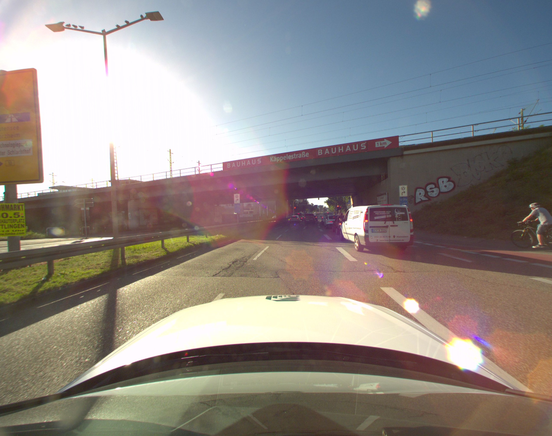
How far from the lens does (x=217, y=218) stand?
55.9 metres

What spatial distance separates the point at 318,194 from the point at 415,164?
24.9m

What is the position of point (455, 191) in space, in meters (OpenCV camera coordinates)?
(13.97, -1.96, 16.43)

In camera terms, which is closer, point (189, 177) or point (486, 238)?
point (486, 238)

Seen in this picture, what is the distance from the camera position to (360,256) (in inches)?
280

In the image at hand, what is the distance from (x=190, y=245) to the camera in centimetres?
916

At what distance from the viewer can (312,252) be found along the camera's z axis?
7.79 m

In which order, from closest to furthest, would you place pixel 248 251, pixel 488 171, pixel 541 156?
pixel 248 251 < pixel 541 156 < pixel 488 171

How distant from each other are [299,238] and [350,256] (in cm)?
542

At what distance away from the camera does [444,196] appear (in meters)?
16.7

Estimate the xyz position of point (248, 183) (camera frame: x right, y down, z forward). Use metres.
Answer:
(-3.79, -3.95, 25.15)

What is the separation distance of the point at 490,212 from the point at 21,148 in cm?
1930

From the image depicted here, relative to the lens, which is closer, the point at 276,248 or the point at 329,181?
the point at 276,248

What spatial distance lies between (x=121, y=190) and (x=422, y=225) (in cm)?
4070

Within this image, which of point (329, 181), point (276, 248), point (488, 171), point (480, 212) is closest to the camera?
point (276, 248)

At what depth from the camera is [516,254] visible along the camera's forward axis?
642cm

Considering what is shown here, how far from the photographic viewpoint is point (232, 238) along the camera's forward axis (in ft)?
43.1

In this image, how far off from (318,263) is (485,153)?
1834cm

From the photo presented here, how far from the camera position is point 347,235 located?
1033 cm

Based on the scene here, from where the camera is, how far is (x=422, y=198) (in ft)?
56.6

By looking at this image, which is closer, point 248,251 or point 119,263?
point 119,263

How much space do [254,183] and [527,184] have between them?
847 inches

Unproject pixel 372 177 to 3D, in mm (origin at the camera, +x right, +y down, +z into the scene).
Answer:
(10176, -4238, 22712)
